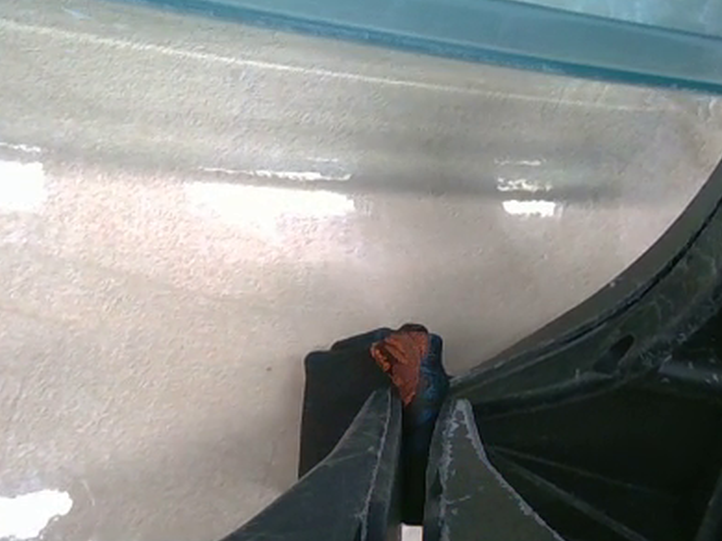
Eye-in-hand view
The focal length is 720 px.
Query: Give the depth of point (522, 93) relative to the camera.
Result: 20.4 cm.
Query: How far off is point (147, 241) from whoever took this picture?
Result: 17.8 cm.
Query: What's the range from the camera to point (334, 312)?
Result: 18.8 cm.
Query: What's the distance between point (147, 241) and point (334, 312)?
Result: 4.8 cm.
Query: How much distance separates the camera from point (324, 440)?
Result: 16.5 cm.
